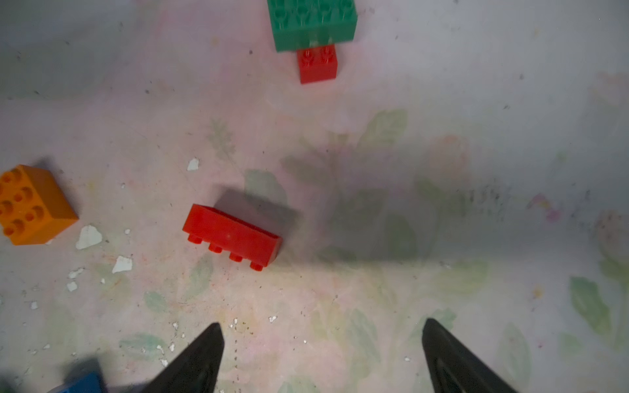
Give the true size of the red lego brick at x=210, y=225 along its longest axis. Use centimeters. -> Looks like 6.5 cm.
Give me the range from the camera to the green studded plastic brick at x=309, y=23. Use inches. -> 6.4 in from the camera.
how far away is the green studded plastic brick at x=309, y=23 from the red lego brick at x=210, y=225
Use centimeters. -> Best guess: 15.3 cm.
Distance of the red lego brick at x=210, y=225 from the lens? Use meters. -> I'd say 0.151 m.
